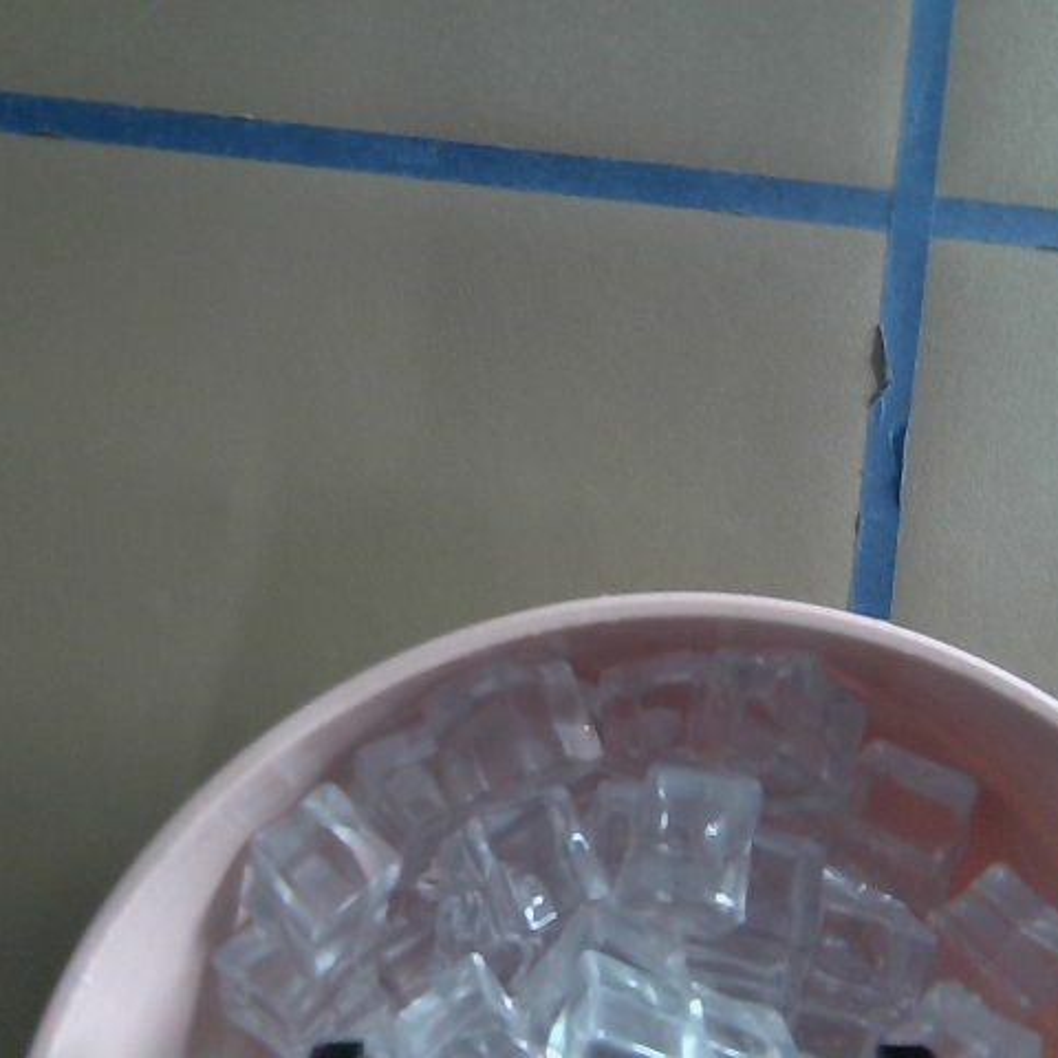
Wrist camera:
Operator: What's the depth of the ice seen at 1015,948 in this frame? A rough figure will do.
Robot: 19 cm
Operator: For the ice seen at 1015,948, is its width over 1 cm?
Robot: Yes
